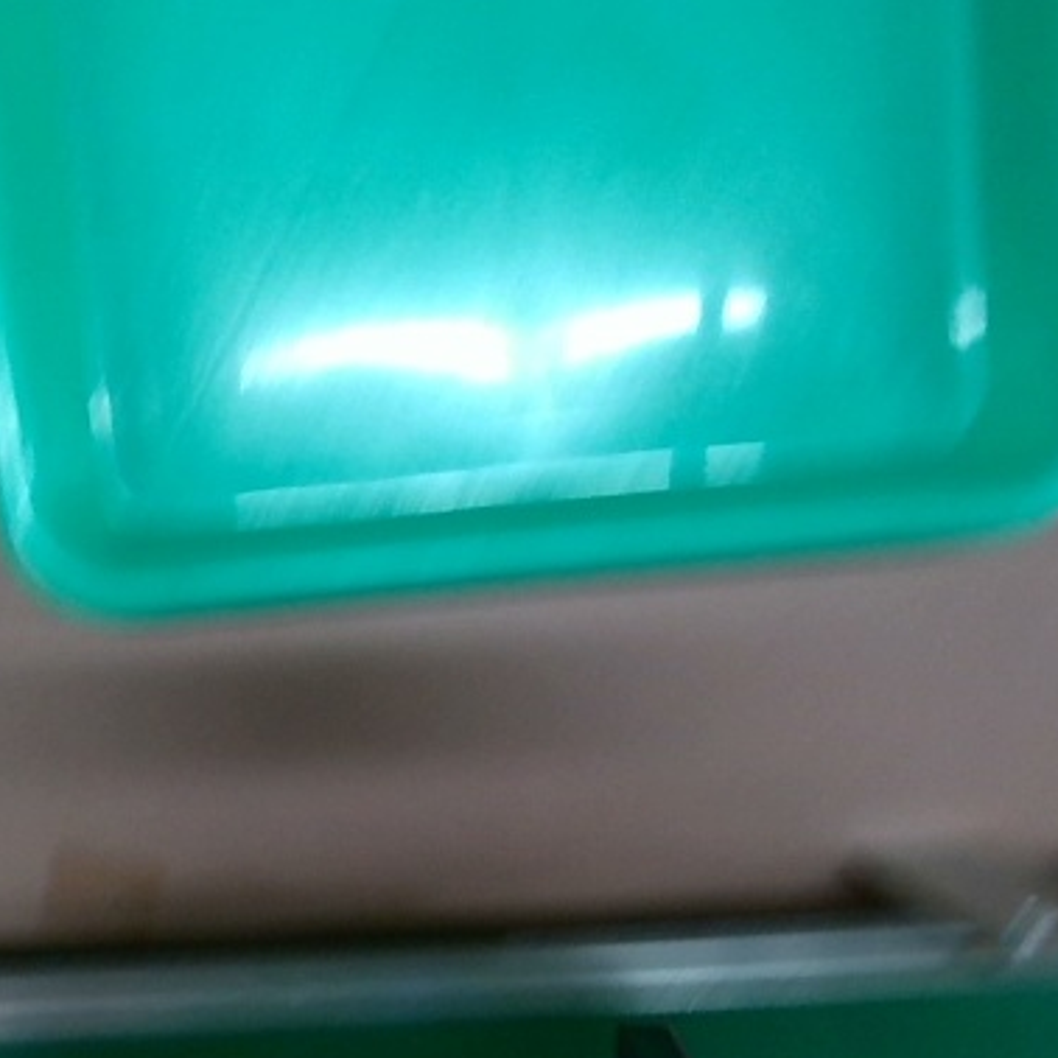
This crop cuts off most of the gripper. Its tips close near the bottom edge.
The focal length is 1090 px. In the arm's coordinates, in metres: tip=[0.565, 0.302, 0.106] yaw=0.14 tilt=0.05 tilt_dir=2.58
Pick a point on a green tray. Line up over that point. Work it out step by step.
Green tray: pixel (382, 286)
Going straight down, the gripper lands at: (350, 856)
Error right in the picture ≈ 0.010 m
Error up in the picture ≈ 0.140 m
Picture right, in the arm's axes = (cos(yaw), sin(yaw)) = (cos(0.14), sin(0.14)) = (0.990, 0.140)
Picture up, in the arm's axes = (-sin(yaw), cos(yaw)) = (-0.140, 0.990)
Move = error right * picture right + error up * picture up = 0.010 * (0.990, 0.140) + 0.140 * (-0.140, 0.990) = (-0.010, 0.140) m
Goal = tip + move = (0.565, 0.302) + (-0.010, 0.140) = (0.555, 0.442) m
Distance to move = sqrt((-0.010)^2 + 0.140^2) = 0.140 m
Lined up already (within 0.02 m)? 0.140 >= 0.02, so no
